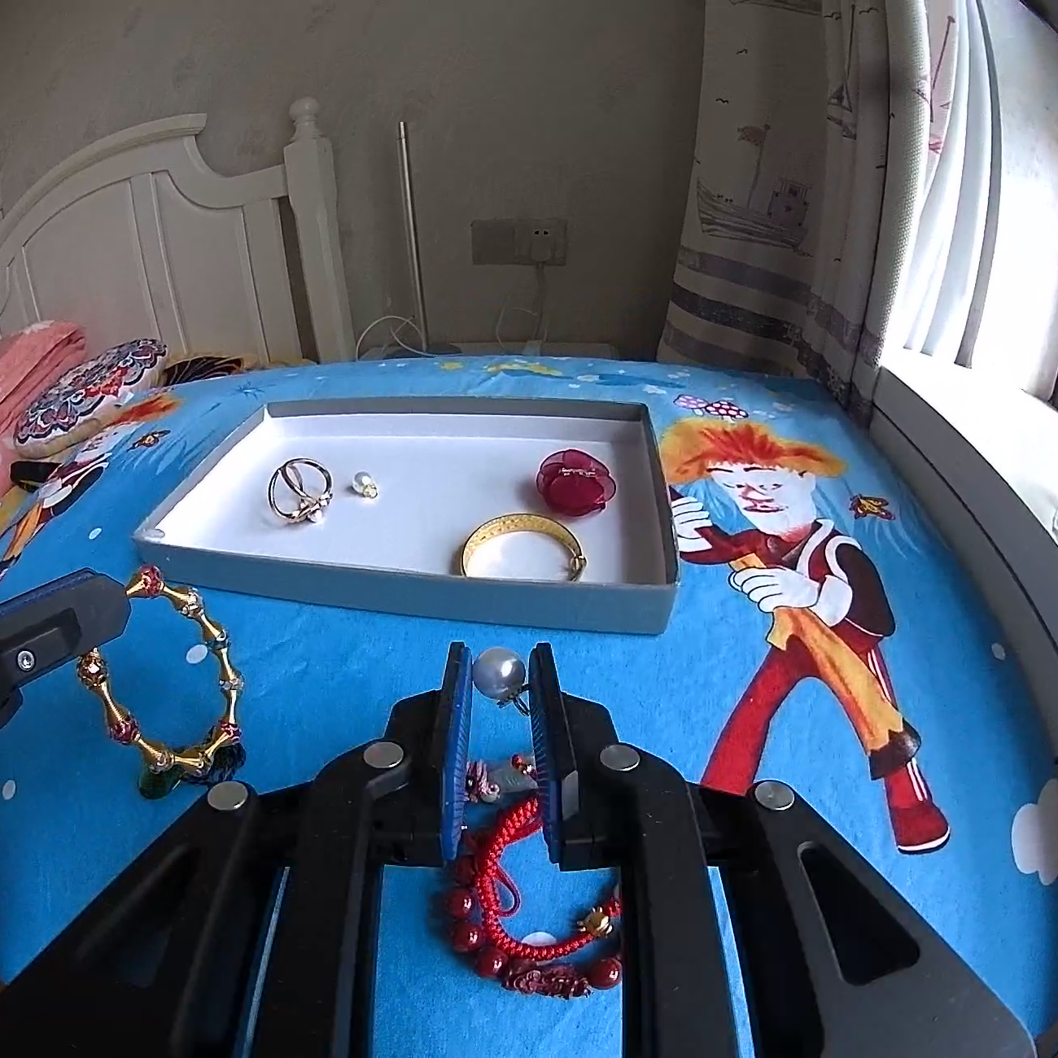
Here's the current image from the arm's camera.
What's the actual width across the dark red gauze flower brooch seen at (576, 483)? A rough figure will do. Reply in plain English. The dark red gauze flower brooch seen at (576, 483) has a width of 40 millimetres.
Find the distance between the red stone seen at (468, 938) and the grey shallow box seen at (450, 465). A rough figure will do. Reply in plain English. The segment joining the red stone seen at (468, 938) and the grey shallow box seen at (450, 465) has a length of 269 millimetres.
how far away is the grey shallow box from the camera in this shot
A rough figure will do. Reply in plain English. The image puts the grey shallow box at a depth of 324 millimetres.
